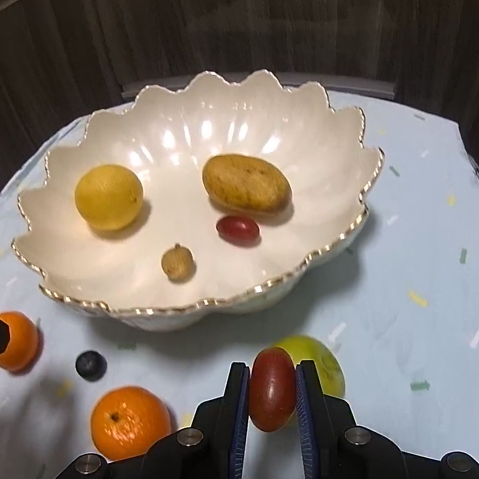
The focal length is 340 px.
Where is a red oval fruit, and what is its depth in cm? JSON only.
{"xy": [271, 386], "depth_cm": 10.9}
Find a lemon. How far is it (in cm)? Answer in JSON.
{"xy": [109, 195], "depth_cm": 23.1}
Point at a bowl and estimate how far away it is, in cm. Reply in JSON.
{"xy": [167, 133], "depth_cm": 31.2}
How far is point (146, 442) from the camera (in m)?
0.152
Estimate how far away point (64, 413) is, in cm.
18.5
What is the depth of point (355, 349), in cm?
20.3
